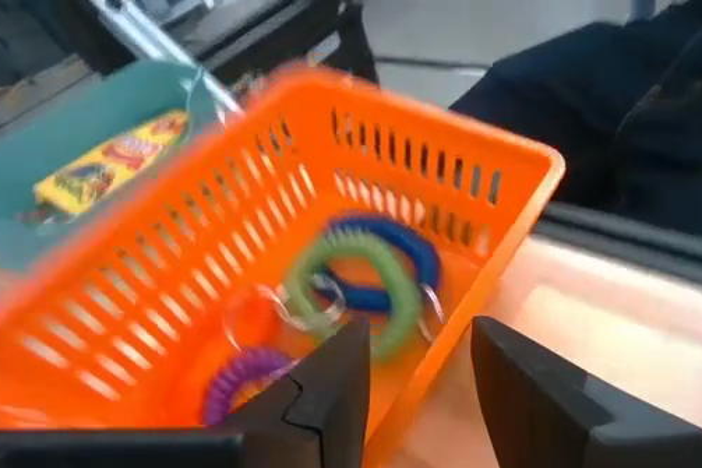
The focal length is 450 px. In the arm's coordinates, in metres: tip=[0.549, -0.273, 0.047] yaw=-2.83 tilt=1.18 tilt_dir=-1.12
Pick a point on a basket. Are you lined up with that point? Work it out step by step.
Basket: at (94, 351)
Where the gripper would land if lowered straight down: (467, 427)
Gap right in the picture ≈ -0.115 m
Gap up in the picture ≈ 0.021 m
Picture right, in the arm's axes = (cos(yaw), sin(yaw)) = (cos(-2.83), sin(-2.83)) = (-0.952, -0.307)
Picture up, in the arm's axes = (-sin(yaw), cos(yaw)) = (0.307, -0.952)
Move = gap right × picture right + gap up × picture up = -0.115 × (-0.952, -0.307) + 0.021 × (0.307, -0.952) = (0.116, 0.015) m
New position = tip + move = (0.549, -0.273) + (0.116, 0.015) = (0.665, -0.258) m
Distance to move = √(0.116² + 0.015²) = 0.117 m
Lined up (within 0.02 m)? 0.117 ≥ 0.02, so no
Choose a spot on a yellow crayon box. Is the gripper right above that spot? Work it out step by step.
Yellow crayon box: at (71, 189)
Where the gripper would land if lowered straight down: (467, 427)
Gap right in the picture ≈ -0.202 m
Gap up in the picture ≈ 0.148 m
Picture right, in the arm's axes = (cos(yaw), sin(yaw)) = (cos(-2.83), sin(-2.83)) = (-0.952, -0.307)
Picture up, in the arm's axes = (-sin(yaw), cos(yaw)) = (0.307, -0.952)
Move = gap right × picture right + gap up × picture up = -0.202 × (-0.952, -0.307) + 0.148 × (0.307, -0.952) = (0.238, -0.079) m
New position = tip + move = (0.549, -0.273) + (0.238, -0.079) = (0.787, -0.352) m
Distance to move = √(0.238² + (-0.079)²) = 0.251 m
Lined up (within 0.02 m)? 0.251 ≥ 0.02, so no
